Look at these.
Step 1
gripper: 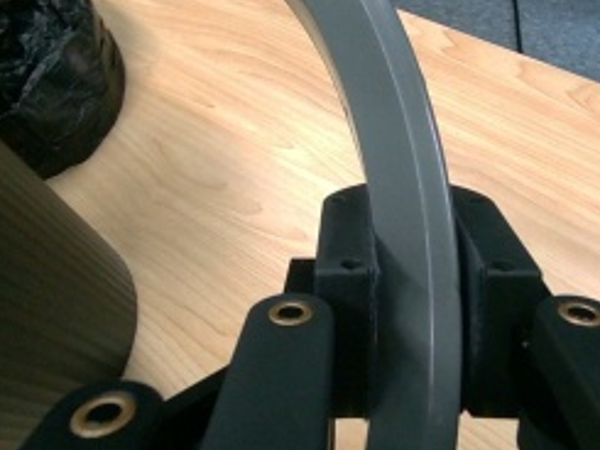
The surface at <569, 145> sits 40.4 cm from the camera.
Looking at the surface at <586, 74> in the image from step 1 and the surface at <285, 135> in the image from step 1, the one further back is the surface at <586, 74> in the image from step 1.
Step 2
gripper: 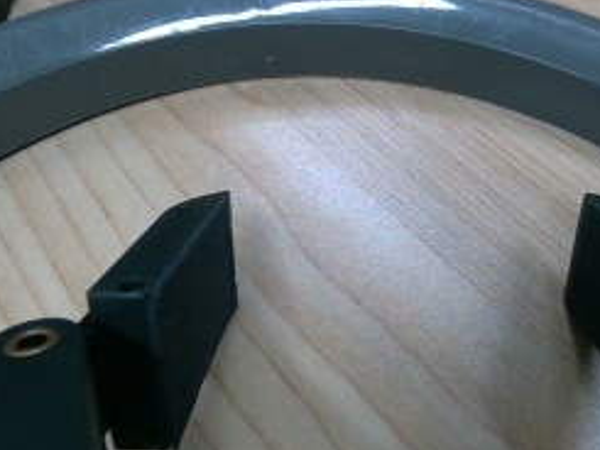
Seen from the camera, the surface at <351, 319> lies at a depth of 10.4 cm.
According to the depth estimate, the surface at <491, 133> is 12.1 cm from the camera.
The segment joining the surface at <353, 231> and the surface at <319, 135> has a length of 2.6 cm.
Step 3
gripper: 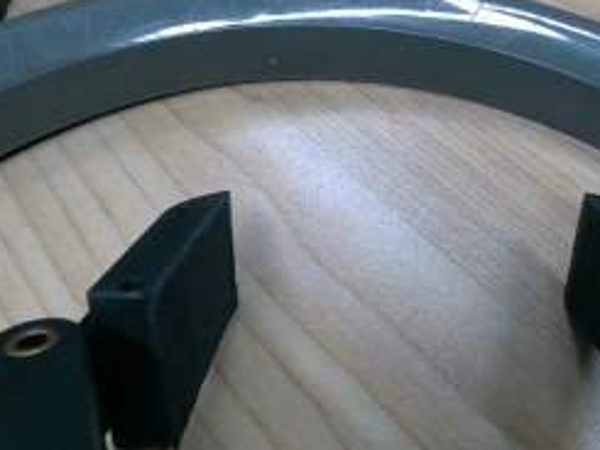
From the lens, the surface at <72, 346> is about 6.4 cm away.
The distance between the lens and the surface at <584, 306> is 9.1 cm.
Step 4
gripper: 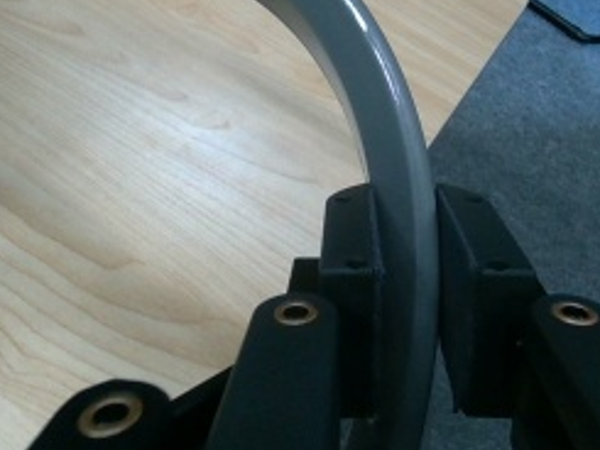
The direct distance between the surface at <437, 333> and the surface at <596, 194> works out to 109.7 cm.
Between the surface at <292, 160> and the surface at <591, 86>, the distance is 108.1 cm.
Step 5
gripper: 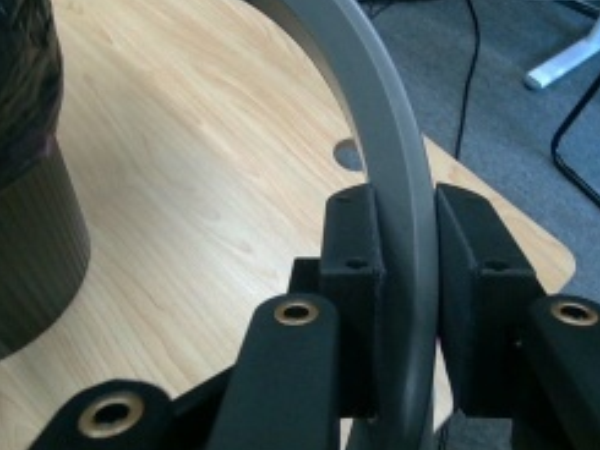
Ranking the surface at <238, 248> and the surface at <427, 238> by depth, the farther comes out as the surface at <238, 248>.
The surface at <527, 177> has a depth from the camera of 138.6 cm.
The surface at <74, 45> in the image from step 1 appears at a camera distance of 49.8 cm.
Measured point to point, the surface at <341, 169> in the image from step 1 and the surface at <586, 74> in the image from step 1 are 97.5 cm apart.
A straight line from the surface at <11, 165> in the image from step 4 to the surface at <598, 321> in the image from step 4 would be 31.9 cm long.
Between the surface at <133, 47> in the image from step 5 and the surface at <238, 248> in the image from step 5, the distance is 32.0 cm.
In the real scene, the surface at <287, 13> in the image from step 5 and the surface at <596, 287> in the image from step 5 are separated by 131.1 cm, point to point.
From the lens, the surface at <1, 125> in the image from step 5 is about 28.3 cm away.
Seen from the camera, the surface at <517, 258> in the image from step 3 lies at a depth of 10.7 cm.
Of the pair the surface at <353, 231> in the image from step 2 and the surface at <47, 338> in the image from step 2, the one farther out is the surface at <353, 231> in the image from step 2.
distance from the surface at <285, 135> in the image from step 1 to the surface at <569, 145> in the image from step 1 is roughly 23.9 cm
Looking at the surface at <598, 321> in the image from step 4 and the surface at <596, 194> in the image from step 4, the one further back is the surface at <596, 194> in the image from step 4.
